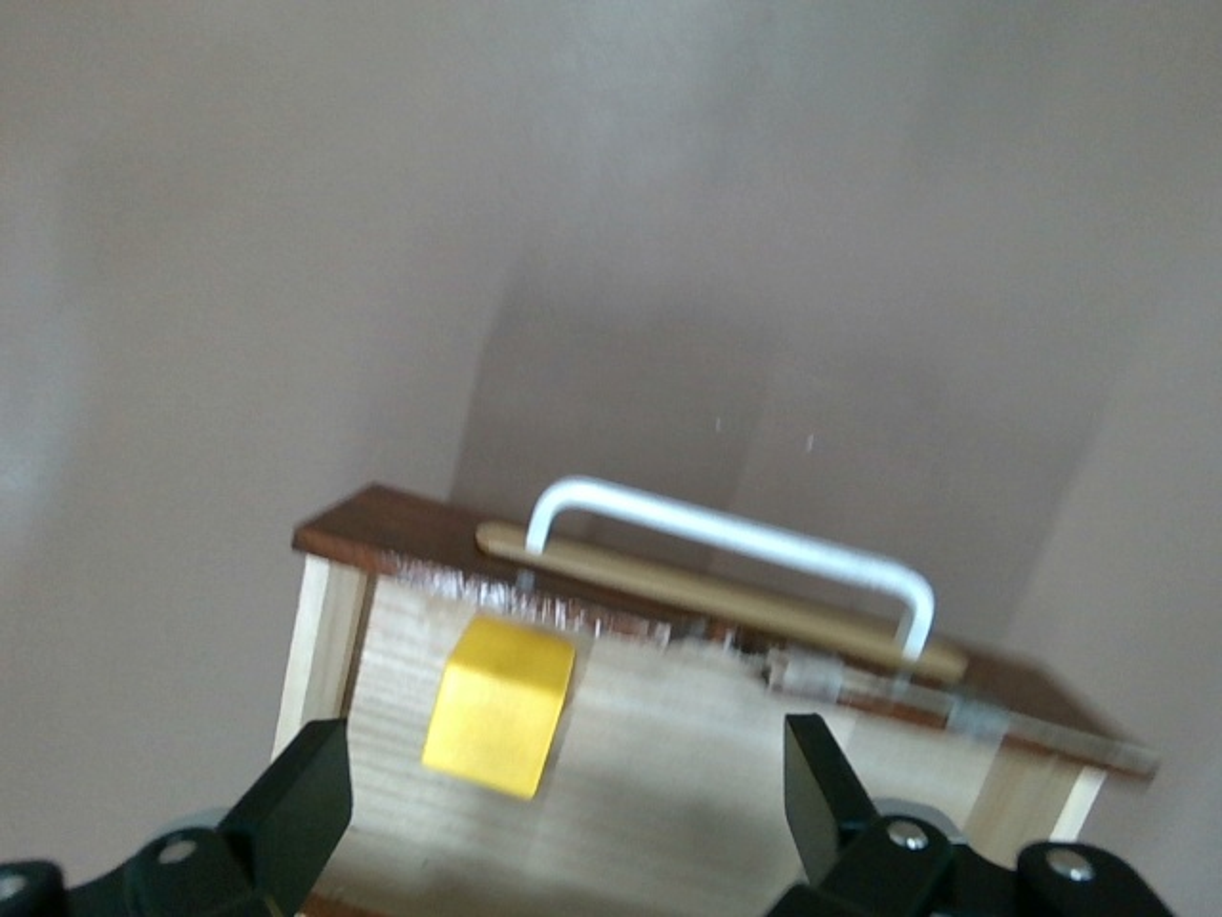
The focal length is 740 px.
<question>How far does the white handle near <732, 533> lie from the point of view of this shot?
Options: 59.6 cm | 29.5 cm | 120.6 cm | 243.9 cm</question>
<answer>29.5 cm</answer>
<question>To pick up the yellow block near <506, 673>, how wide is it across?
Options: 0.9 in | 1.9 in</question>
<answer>1.9 in</answer>
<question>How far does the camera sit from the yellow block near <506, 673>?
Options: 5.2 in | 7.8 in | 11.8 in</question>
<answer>11.8 in</answer>
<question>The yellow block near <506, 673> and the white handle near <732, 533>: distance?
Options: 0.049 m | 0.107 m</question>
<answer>0.107 m</answer>
